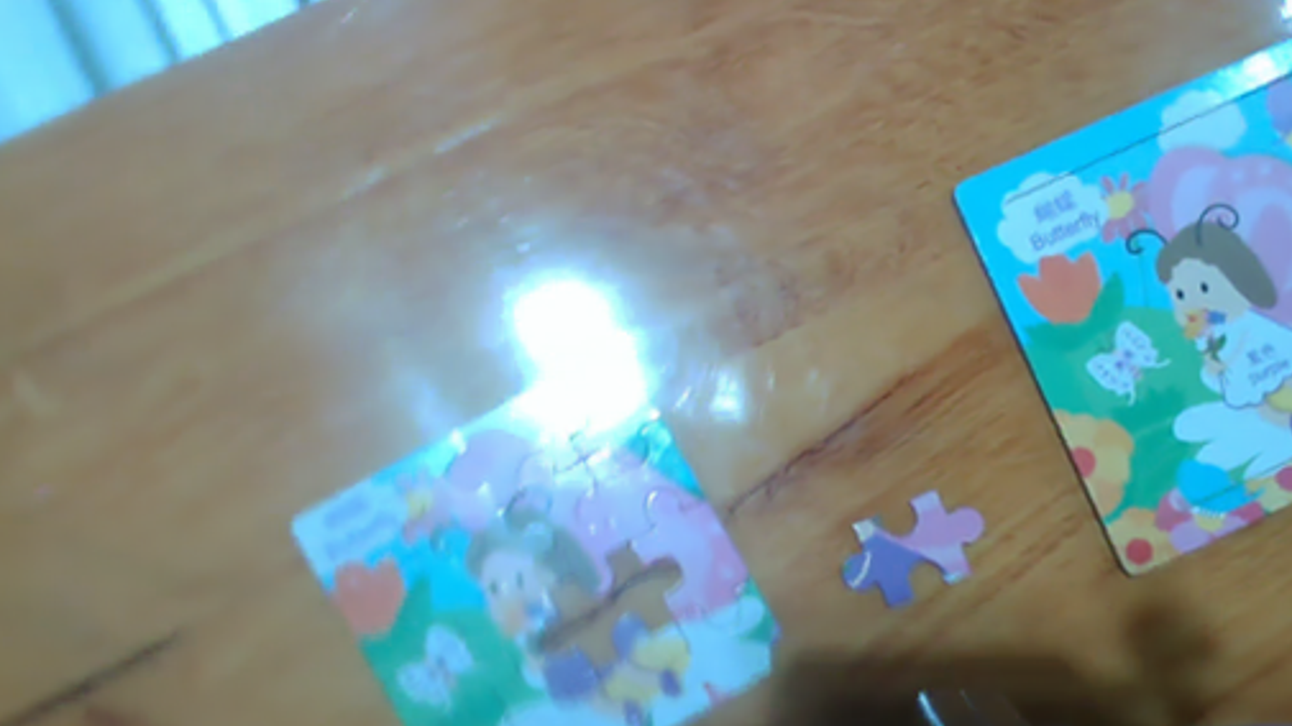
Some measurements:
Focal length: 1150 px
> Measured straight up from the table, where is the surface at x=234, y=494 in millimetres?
0 millimeters
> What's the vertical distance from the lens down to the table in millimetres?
390 millimeters
